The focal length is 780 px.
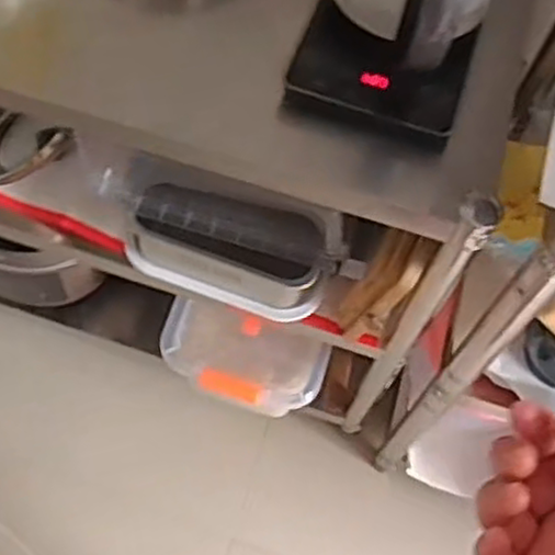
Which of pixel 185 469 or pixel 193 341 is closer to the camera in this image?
pixel 193 341

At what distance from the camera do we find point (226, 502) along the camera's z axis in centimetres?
149.5

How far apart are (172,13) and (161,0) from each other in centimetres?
2.2

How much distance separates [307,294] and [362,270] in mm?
101

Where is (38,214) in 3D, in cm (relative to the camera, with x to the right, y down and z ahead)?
(-33.2, -8.9, 107.3)

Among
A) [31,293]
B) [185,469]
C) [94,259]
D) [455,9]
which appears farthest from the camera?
[185,469]

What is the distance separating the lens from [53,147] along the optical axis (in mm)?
1005

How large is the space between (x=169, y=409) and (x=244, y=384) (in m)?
0.391

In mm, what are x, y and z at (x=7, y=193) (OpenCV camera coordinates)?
(-373, -117, 1058)

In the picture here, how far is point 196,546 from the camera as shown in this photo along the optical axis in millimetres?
1509

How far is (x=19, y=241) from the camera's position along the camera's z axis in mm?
1125

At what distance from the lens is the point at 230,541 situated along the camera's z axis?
58.66 inches

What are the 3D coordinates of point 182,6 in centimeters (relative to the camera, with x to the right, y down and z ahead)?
(-11.3, -32.2, 89.1)

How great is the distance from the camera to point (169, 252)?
3.111 feet

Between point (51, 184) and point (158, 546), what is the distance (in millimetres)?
803

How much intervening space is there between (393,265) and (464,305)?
0.255 metres

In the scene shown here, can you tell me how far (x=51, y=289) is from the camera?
1.274 m

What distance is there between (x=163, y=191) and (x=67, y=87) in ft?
0.709

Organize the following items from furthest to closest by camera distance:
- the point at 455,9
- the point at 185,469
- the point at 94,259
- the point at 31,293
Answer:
the point at 185,469, the point at 31,293, the point at 94,259, the point at 455,9

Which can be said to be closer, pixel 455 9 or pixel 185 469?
pixel 455 9

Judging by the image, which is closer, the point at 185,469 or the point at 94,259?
the point at 94,259

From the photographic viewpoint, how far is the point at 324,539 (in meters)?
1.424

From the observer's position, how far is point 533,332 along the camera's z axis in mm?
936
